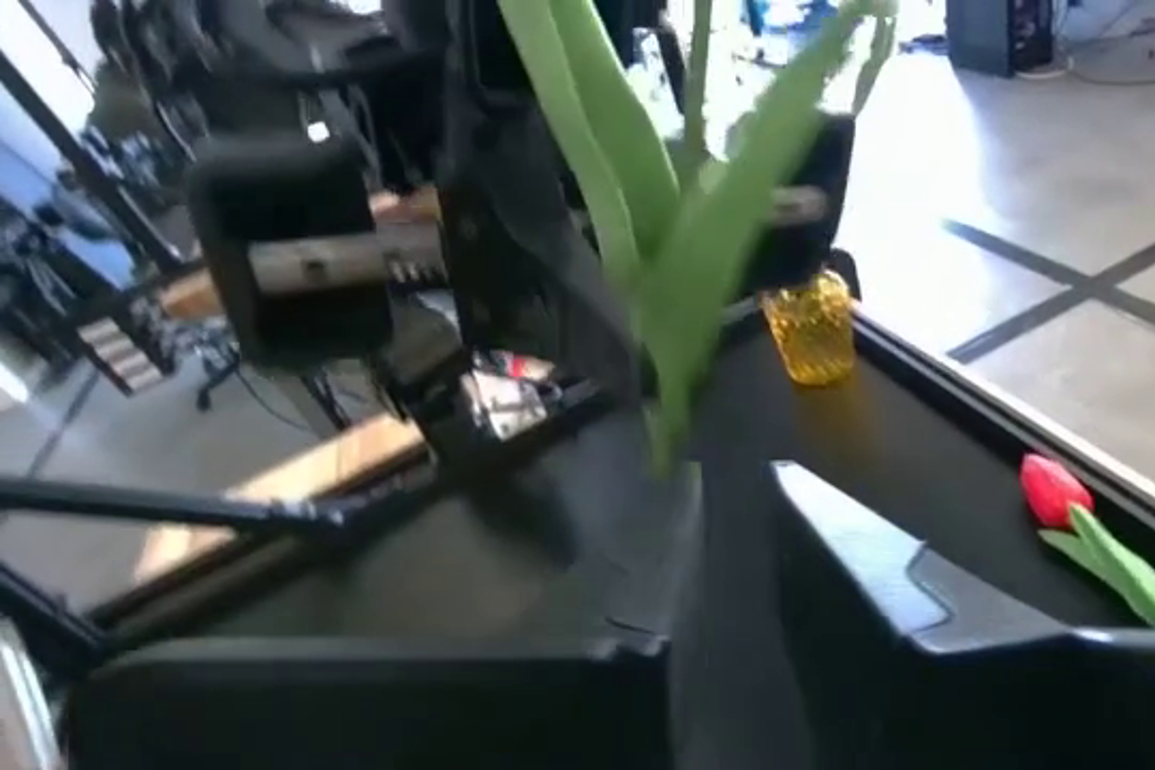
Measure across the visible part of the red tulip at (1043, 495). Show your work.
Actual size ≈ 3.4 cm
Endpoints: (1029, 510), (1069, 470)
Apparent size = √((1069 - 1029)² + (510 - 470)²) = 57 px
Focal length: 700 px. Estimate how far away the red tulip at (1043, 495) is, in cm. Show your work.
Distance = focal length × actual size / apparent size = 700 × 3.4 / 57 = 41.8 cm
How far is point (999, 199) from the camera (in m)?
2.363
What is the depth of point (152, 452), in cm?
266.9
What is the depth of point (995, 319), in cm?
189.3
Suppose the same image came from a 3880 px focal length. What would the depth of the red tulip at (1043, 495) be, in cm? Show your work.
Distance = focal length × actual size / apparent size = 3880 × 3.4 / 57 = 231.4 cm
